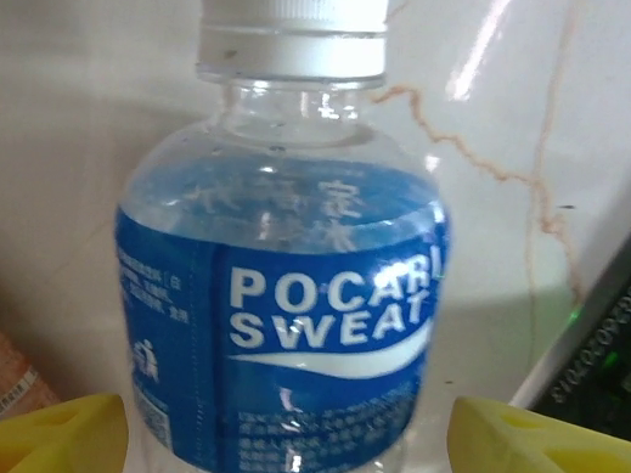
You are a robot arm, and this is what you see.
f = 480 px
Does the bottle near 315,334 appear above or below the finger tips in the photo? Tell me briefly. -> In the photo, the bottle near 315,334 is above the finger tips.
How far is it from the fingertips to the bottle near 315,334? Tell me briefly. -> The gap between the jaw tips and the bottle near 315,334 is about 0.027 m.
